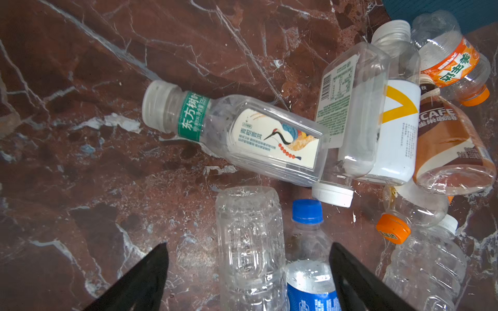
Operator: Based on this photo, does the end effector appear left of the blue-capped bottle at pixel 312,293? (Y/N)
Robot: Y
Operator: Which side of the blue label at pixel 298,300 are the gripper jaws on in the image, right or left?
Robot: left
